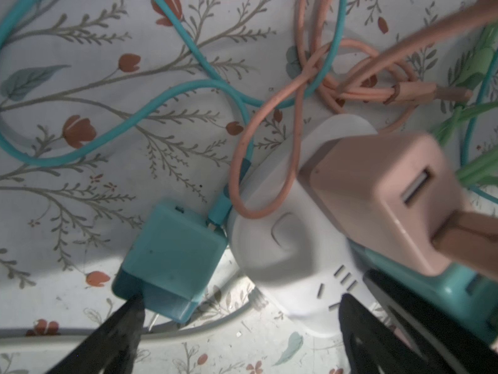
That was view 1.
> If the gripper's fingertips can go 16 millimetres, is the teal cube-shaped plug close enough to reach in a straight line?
no
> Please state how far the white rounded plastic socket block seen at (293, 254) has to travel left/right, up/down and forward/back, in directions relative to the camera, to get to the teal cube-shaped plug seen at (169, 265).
left: 60 millimetres / down: 3 millimetres / back: 8 millimetres
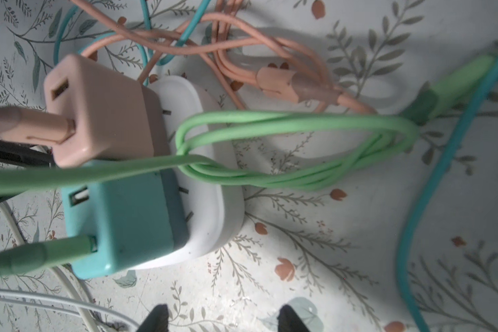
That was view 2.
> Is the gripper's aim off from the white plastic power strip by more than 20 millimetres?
yes
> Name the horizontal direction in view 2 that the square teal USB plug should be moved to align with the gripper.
right
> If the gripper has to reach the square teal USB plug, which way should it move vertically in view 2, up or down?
up
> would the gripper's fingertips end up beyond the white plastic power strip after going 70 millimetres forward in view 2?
yes
